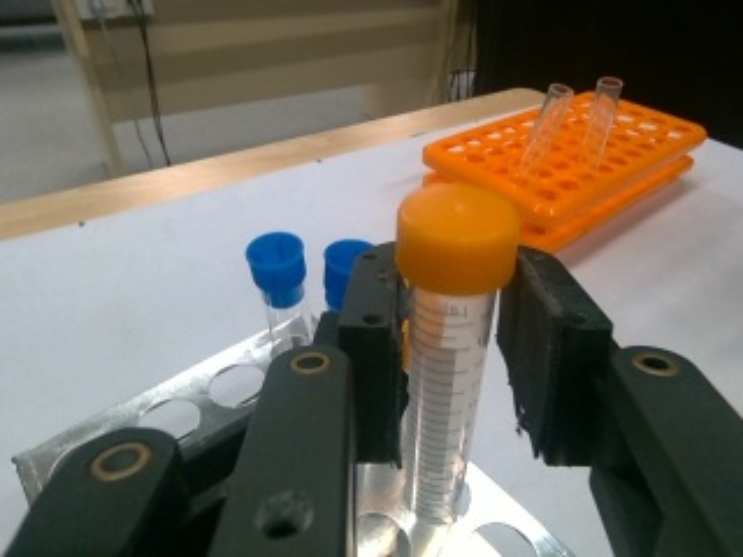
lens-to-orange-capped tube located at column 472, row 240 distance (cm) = 8.7
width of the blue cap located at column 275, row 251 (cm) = 1.5
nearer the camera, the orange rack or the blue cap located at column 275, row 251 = blue cap
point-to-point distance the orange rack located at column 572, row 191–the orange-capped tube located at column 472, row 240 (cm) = 28.1
